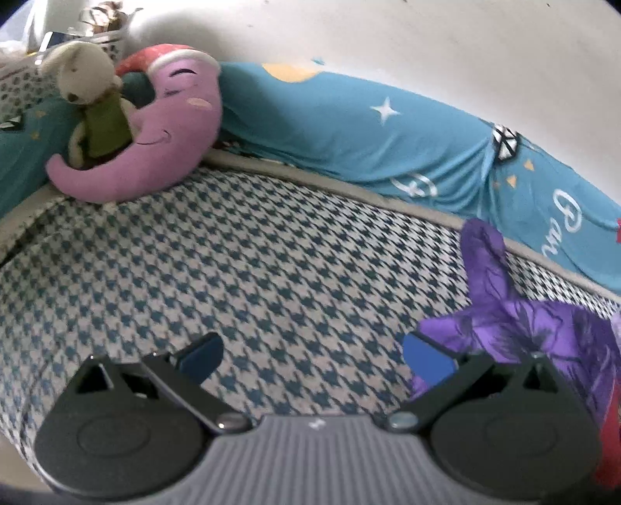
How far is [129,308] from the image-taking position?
0.241 m

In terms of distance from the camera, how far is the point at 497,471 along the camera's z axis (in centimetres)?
3.6

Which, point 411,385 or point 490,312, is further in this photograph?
point 411,385

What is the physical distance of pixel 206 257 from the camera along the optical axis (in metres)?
0.307

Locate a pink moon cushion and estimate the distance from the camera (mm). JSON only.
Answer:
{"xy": [170, 128], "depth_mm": 325}

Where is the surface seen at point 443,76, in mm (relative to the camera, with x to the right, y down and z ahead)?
(222, -334, 389)

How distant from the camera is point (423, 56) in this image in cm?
37.8

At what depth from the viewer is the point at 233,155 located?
1.498ft

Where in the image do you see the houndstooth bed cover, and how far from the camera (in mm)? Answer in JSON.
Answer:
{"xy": [271, 272], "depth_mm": 306}

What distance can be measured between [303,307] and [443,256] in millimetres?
203

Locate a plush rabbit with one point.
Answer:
(89,89)

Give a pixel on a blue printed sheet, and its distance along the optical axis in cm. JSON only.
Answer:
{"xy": [369, 131], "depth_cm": 41.1}

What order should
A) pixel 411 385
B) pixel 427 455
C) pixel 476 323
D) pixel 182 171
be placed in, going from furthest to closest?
pixel 182 171
pixel 411 385
pixel 476 323
pixel 427 455

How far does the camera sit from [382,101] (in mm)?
391

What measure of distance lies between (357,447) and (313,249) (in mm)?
293

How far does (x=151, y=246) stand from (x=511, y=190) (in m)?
0.524

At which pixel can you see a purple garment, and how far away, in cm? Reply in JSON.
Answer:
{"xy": [523, 322], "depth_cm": 19.0}

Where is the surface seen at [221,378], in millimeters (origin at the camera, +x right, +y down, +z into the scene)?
(-78, 91, 216)

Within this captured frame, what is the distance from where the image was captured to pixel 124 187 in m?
0.314

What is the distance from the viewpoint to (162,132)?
321 mm

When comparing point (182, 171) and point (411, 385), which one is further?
point (182, 171)

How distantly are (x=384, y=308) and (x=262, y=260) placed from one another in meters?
0.141
